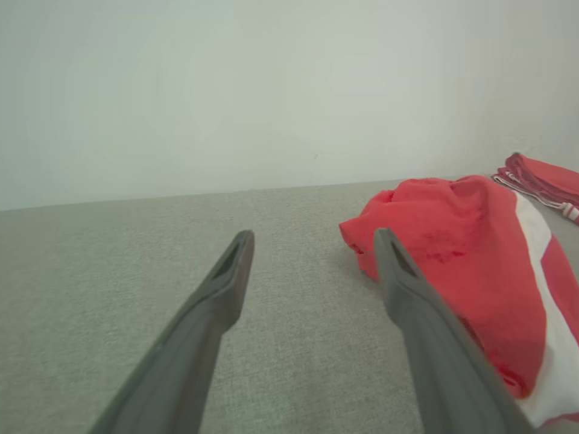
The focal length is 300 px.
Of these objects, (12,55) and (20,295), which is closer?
(20,295)

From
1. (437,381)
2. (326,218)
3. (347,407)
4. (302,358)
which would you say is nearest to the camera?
(437,381)

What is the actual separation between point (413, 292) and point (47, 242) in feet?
1.176

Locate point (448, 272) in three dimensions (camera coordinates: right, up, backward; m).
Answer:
(0.106, -0.037, -0.187)

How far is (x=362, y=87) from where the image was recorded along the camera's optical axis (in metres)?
0.560

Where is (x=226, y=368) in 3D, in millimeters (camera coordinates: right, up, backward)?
(-40, -96, -183)

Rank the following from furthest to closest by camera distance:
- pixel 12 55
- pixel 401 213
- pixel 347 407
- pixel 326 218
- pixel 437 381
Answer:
pixel 12 55
pixel 326 218
pixel 401 213
pixel 347 407
pixel 437 381

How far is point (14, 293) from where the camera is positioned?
23.9 centimetres

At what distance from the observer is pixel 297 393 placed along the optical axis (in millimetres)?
171

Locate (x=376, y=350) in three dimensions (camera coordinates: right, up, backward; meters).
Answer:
(0.060, -0.092, -0.193)

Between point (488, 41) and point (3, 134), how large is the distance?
89.1 cm

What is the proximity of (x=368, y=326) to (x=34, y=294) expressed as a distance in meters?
0.265

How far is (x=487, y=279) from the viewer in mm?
162

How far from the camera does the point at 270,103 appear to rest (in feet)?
1.768

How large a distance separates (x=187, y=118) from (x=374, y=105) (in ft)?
1.152

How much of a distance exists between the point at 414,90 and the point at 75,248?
2.017ft

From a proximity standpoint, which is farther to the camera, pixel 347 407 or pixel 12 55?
pixel 12 55

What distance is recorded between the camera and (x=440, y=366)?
0.061 m

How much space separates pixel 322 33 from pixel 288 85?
4.00 inches

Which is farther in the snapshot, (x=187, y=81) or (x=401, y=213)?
(x=187, y=81)

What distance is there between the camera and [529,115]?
0.668 meters

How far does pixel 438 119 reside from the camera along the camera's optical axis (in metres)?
0.623

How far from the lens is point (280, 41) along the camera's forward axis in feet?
1.638
